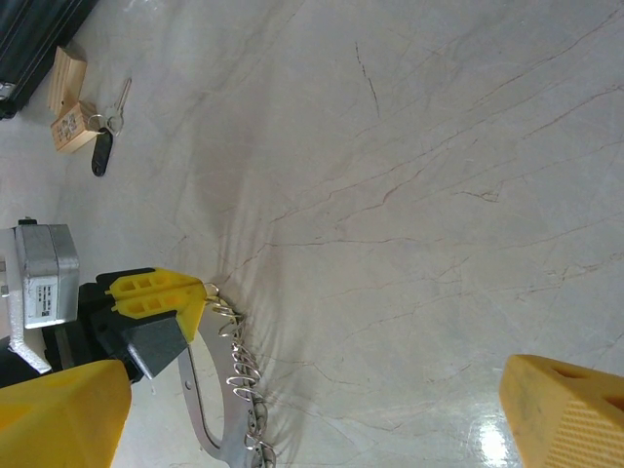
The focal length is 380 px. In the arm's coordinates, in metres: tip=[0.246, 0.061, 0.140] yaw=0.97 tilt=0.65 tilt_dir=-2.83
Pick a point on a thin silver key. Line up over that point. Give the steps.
Thin silver key: pixel (122, 102)
Going straight down, the gripper lands at: (440, 282)
Error right in the picture ~ -0.271 m
Error up in the picture ~ 0.134 m
Picture right, in the arm's axes = (cos(yaw), sin(yaw)) = (cos(0.97), sin(0.97)) = (0.565, 0.825)
Picture up, in the arm's axes = (-sin(yaw), cos(yaw)) = (-0.825, 0.565)
Move = error right * picture right + error up * picture up = -0.271 * (0.565, 0.825) + 0.134 * (-0.825, 0.565) = (-0.264, -0.148) m
Goal = tip + move = (0.246, 0.061) + (-0.264, -0.148) = (-0.018, -0.087) m
Distance to move = sqrt((-0.264)**2 + (-0.148)**2) = 0.303 m
Already lined up (within 0.02 m)? 0.303 >= 0.02, so no
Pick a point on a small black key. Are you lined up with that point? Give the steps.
Small black key: pixel (100, 154)
Going straight down, the gripper lands at: (440, 282)
Error right in the picture ~ -0.309 m
Error up in the picture ~ 0.092 m
Picture right, in the arm's axes = (cos(yaw), sin(yaw)) = (cos(0.97), sin(0.97)) = (0.565, 0.825)
Picture up, in the arm's axes = (-sin(yaw), cos(yaw)) = (-0.825, 0.565)
Move = error right * picture right + error up * picture up = -0.309 * (0.565, 0.825) + 0.092 * (-0.825, 0.565) = (-0.250, -0.203) m
Goal = tip + move = (0.246, 0.061) + (-0.250, -0.203) = (-0.004, -0.142) m
Distance to move = sqrt((-0.250)**2 + (-0.203)**2) = 0.322 m
Lined up (within 0.02 m)? 0.322 >= 0.02, so no
